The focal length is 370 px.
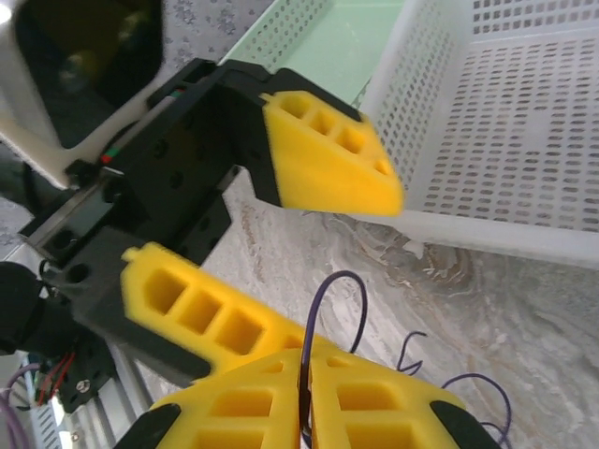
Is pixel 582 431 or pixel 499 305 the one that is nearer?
pixel 582 431

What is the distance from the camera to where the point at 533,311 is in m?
0.279

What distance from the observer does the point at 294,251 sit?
40.1cm

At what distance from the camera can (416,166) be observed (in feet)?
1.195

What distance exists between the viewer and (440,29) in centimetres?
40.3

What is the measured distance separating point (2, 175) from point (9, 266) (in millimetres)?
321

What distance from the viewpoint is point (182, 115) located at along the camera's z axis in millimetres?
129

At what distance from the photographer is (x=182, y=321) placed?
95mm

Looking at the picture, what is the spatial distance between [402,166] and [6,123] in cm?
30.8

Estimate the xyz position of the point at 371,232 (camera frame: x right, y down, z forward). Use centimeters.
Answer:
(7.2, 0.8, 37.5)

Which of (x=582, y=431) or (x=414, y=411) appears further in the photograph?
(x=582, y=431)

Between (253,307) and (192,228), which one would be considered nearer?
(253,307)

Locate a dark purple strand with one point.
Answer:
(316,297)

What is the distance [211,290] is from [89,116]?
2.32 inches

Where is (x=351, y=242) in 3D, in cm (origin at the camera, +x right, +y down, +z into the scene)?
(5.2, 1.8, 37.8)

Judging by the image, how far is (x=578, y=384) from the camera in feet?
0.809

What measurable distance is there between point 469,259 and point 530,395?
111 mm

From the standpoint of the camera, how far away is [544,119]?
0.351 m
